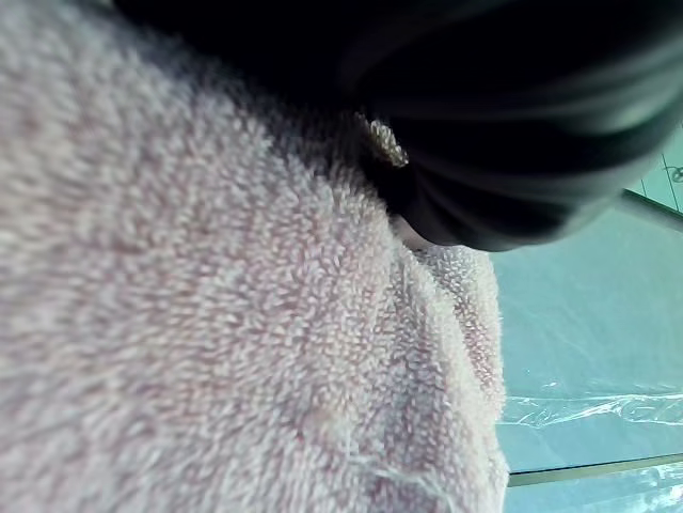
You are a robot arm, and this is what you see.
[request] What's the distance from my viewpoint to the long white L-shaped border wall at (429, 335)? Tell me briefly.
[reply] No long white L-shaped border wall in view, so I can't say.
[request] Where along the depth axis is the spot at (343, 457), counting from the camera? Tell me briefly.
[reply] Close to 7.4 centimeters.
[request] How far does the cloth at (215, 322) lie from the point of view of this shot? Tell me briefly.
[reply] Close to 6.6 centimeters.
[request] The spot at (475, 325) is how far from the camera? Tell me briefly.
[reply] Depth: 9.8 centimeters.
